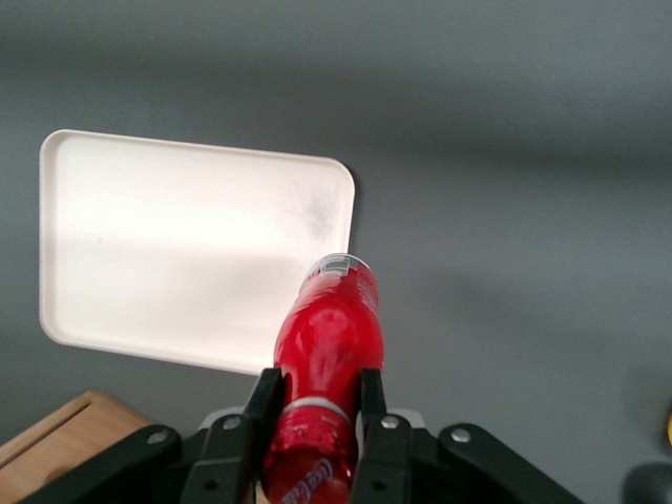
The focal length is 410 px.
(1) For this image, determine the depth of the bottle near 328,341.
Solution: Roughly 15.8cm.
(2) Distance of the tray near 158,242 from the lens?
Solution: Depth: 49.9cm.
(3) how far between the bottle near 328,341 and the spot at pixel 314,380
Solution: Straight line: 1.9cm.
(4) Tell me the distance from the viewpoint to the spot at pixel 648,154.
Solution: 43.9cm.
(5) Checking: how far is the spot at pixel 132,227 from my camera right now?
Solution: Depth: 49.9cm.
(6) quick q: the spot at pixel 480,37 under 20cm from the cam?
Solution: No.
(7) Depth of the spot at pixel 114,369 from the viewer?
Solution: I'd estimate 53.1cm.
